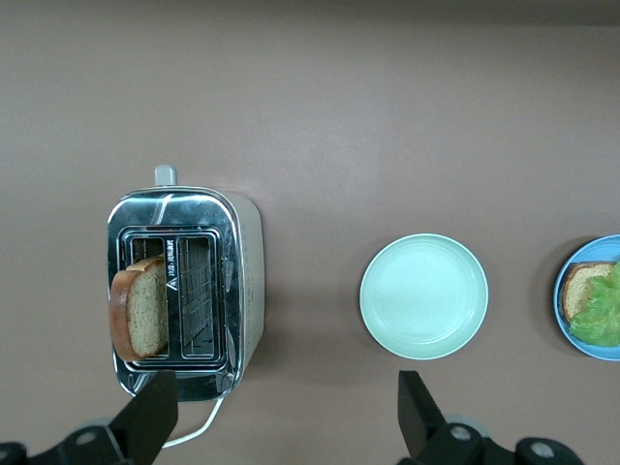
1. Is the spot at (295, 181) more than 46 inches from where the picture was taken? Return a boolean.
False
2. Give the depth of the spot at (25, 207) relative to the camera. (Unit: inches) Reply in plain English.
Approximately 23.5 inches.
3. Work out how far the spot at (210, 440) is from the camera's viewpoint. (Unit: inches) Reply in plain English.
24.5 inches or so.
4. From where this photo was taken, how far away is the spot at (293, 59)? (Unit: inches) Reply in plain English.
Its depth is about 22.5 inches.
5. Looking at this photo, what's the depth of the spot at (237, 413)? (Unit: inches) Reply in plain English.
The camera is 24.3 inches from the spot at (237, 413).
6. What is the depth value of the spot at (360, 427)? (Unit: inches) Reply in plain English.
That's 24.2 inches.
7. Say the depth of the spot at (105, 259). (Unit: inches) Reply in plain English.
About 23.7 inches.
